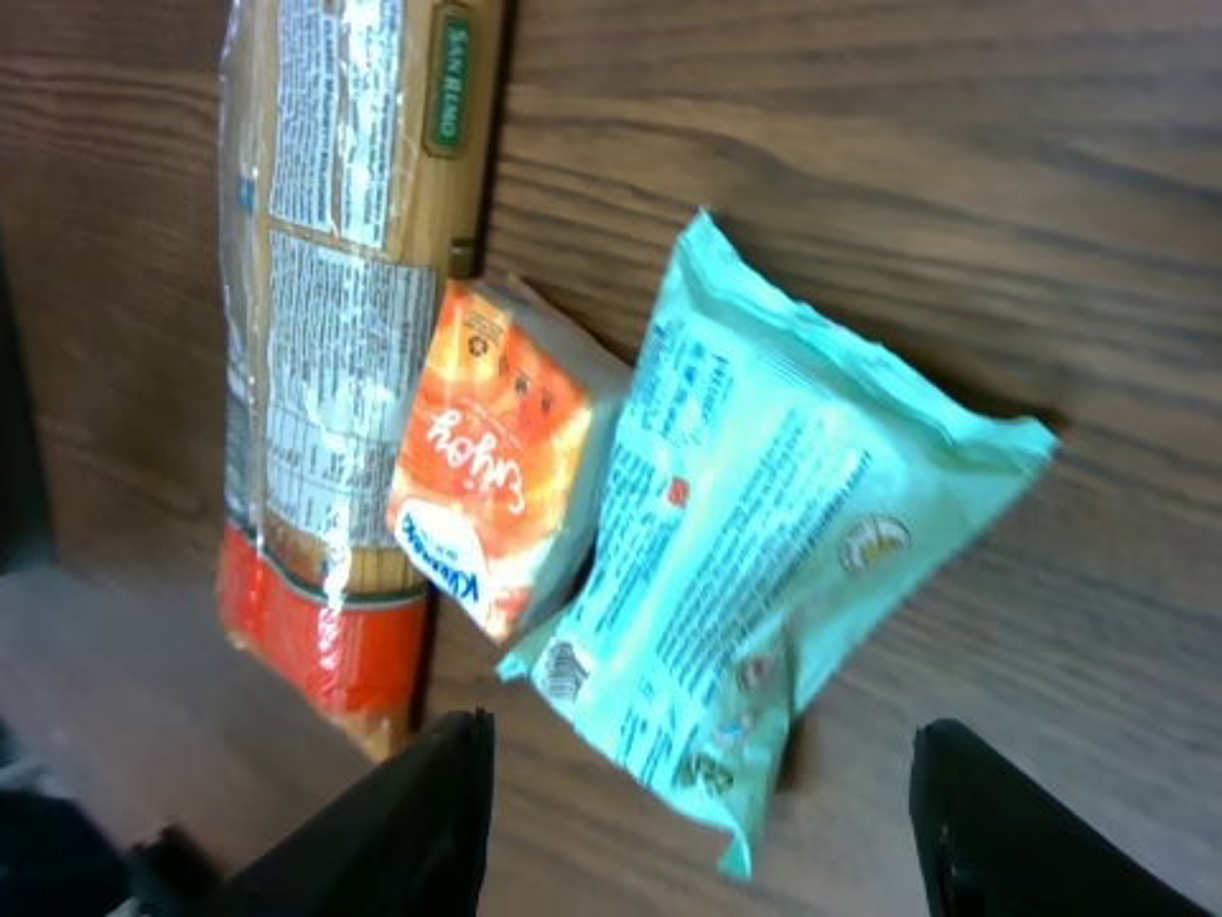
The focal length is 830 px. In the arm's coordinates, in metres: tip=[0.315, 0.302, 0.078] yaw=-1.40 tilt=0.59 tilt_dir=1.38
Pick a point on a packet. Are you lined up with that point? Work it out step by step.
Packet: at (805, 480)
Where the gripper would land: (911, 569)
Error right in the picture ≈ -0.017 m
Error up in the picture ≈ 0.017 m
Picture right, in the arm's axes = (cos(yaw), sin(yaw)) = (cos(-1.40), sin(-1.40)) = (0.170, -0.985)
Picture up, in the arm's axes = (-sin(yaw), cos(yaw)) = (0.985, 0.170)
Move = error right × picture right + error up × picture up = -0.017 × (0.170, -0.985) + 0.017 × (0.985, 0.170) = (0.014, 0.020) m
Target = tip + move = (0.315, 0.302) + (0.014, 0.020) = (0.329, 0.322) m
Distance to move = √(0.014² + 0.020²) = 0.024 m
Lined up (within 0.02 m)? 0.024 ≥ 0.02, so no
